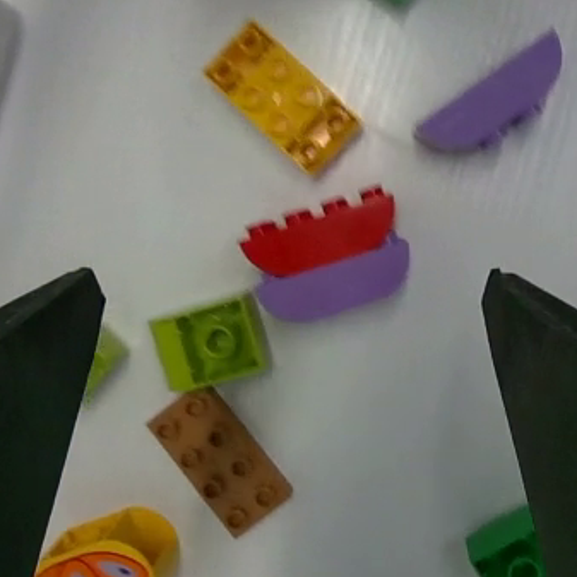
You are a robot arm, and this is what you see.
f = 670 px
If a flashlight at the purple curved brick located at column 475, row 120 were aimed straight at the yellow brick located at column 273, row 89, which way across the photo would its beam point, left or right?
left
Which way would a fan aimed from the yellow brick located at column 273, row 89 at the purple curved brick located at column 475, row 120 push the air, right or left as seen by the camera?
right
